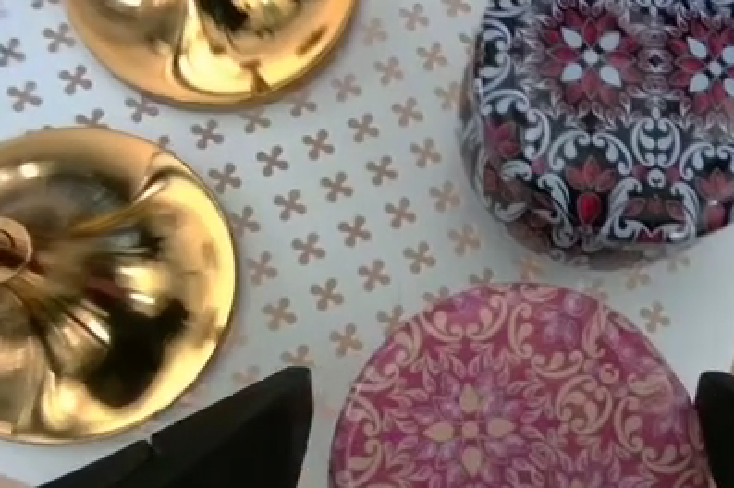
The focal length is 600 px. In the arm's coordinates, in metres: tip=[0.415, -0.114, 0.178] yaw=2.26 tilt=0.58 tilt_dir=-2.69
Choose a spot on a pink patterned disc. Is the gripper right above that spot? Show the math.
Pink patterned disc: at (524, 442)
Going straight down, the gripper lands at: (501, 394)
Gap right in the picture ≈ 0.000 m
Gap up in the picture ≈ -0.008 m
Picture right, in the arm's axes = (cos(yaw), sin(yaw)) = (cos(2.26), sin(2.26)) = (-0.636, 0.772)
Picture up, in the arm's axes = (-sin(yaw), cos(yaw)) = (-0.772, -0.636)
Move = gap right × picture right + gap up × picture up = 0.000 × (-0.636, 0.772) + (-0.008) × (-0.772, -0.636) = (0.006, 0.005) m
New position = tip + move = (0.415, -0.114) + (0.006, 0.005) = (0.421, -0.109) m
Distance to move = √(0.006² + 0.005²) = 0.008 m
Lined up (within 0.02 m)? 0.008 < 0.02, so yes
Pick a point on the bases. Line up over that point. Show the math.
Bases: at (60, 304)
Going straight down, the gripper lands at: (501, 394)
Gap right in the picture ≈ -0.084 m
Gap up in the picture ≈ 0.017 m
Picture right, in the arm's axes = (cos(yaw), sin(yaw)) = (cos(2.26), sin(2.26)) = (-0.636, 0.772)
Picture up, in the arm's axes = (-sin(yaw), cos(yaw)) = (-0.772, -0.636)
Move = gap right × picture right + gap up × picture up = -0.084 × (-0.636, 0.772) + 0.017 × (-0.772, -0.636) = (0.040, -0.076) m
New position = tip + move = (0.415, -0.114) + (0.040, -0.076) = (0.455, -0.190) m
Distance to move = √(0.040² + (-0.076)²) = 0.086 m
Already lined up (within 0.02 m)? 0.086 ≥ 0.02, so no
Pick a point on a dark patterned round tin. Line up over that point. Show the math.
Dark patterned round tin: at (635, 102)
Going straight down, the gripper lands at: (501, 394)
Gap right in the picture ≈ 0.020 m
Gap up in the picture ≈ 0.050 m
Picture right, in the arm's axes = (cos(yaw), sin(yaw)) = (cos(2.26), sin(2.26)) = (-0.636, 0.772)
Picture up, in the arm's axes = (-sin(yaw), cos(yaw)) = (-0.772, -0.636)
Move = gap right × picture right + gap up × picture up = 0.020 × (-0.636, 0.772) + 0.050 × (-0.772, -0.636) = (-0.051, -0.016) m
New position = tip + move = (0.415, -0.114) + (-0.051, -0.016) = (0.364, -0.130) m
Distance to move = √((-0.051)² + (-0.016)²) = 0.053 m
Already lined up (within 0.02 m)? 0.053 ≥ 0.02, so no
